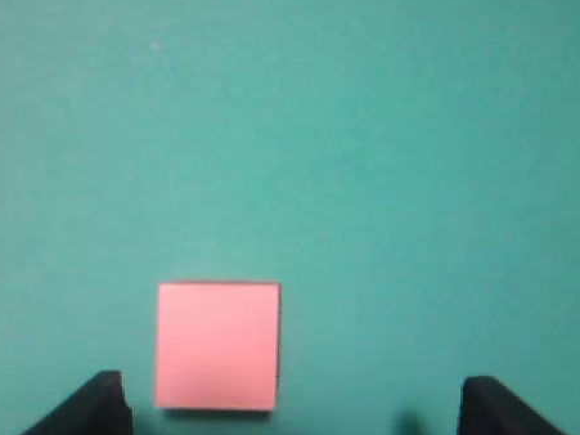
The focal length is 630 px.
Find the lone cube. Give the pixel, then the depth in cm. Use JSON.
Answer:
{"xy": [220, 346], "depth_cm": 15.7}

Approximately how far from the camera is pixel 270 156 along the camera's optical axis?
0.19 metres

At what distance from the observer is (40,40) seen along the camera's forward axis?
19.5 cm

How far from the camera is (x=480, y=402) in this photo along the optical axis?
0.11m

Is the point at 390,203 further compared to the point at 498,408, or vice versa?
the point at 390,203

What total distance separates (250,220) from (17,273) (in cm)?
7.0

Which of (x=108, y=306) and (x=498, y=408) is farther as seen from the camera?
(x=108, y=306)

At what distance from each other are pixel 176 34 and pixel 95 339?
0.10 metres

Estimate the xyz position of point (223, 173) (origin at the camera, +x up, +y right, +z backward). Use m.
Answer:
(0.013, -0.020, -0.190)

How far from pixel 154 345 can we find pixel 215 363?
1.41 inches

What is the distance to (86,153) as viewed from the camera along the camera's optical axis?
19.1cm

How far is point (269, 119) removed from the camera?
0.19 m

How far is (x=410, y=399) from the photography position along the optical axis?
18.4cm

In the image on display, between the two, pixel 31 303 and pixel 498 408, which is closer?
pixel 498 408

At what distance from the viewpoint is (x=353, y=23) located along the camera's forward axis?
195 mm

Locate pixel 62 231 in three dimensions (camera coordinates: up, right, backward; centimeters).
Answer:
(-0.4, -6.8, -18.9)

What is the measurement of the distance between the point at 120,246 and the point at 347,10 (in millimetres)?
99

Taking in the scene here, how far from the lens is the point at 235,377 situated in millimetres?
157
